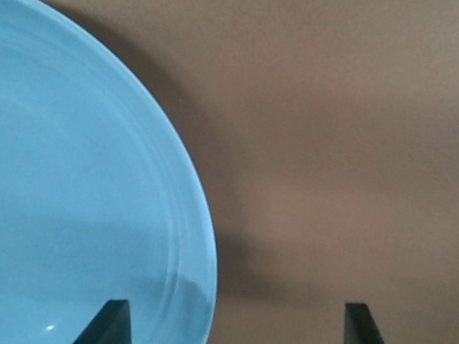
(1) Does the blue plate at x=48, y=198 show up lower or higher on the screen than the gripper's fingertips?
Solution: higher
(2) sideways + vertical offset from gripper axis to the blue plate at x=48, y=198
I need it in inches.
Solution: left: 2.9, up: 1.6
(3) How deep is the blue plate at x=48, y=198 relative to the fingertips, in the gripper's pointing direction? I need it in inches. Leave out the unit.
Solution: 0.6
